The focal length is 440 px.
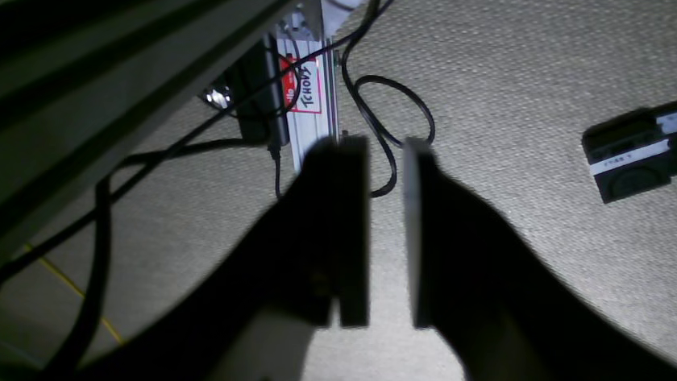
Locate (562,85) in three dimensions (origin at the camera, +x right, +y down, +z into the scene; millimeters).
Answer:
(354, -165, 666)

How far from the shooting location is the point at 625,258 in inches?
31.86

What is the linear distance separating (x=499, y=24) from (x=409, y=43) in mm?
136

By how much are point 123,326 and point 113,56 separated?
1.287 metres

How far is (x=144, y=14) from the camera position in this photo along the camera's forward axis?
254 millimetres

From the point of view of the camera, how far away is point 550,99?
680mm

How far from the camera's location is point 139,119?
247 millimetres

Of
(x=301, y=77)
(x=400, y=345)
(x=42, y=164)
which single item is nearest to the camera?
(x=42, y=164)

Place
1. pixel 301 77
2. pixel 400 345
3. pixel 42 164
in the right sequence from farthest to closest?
pixel 400 345, pixel 301 77, pixel 42 164

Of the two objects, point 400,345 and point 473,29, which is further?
point 400,345

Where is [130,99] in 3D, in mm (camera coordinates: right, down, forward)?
(-107, -47, 244)

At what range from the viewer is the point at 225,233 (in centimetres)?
103.8

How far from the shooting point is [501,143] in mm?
737

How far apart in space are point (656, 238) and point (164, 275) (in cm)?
111.2

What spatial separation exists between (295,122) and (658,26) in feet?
1.786

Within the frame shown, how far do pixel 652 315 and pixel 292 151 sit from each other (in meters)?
0.832

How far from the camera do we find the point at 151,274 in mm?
1173

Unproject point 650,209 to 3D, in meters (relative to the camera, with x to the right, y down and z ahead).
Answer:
(0.565, 0.033, 0.743)

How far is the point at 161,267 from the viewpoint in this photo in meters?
1.149

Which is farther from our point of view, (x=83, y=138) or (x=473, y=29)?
(x=473, y=29)

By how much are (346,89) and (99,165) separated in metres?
0.562

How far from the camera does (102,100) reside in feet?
0.740
